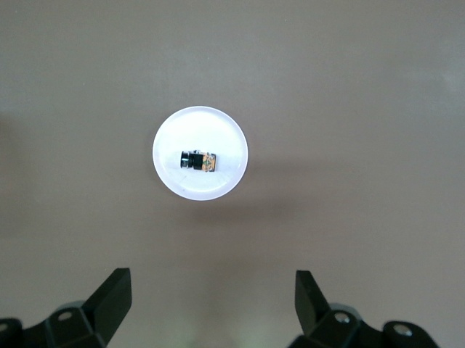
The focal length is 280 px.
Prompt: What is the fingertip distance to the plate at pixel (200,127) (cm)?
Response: approximately 42.0cm

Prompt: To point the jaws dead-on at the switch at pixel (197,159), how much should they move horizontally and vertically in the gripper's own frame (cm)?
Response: 5.5cm left and 4.5cm up

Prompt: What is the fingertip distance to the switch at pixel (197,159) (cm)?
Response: approximately 38.7cm

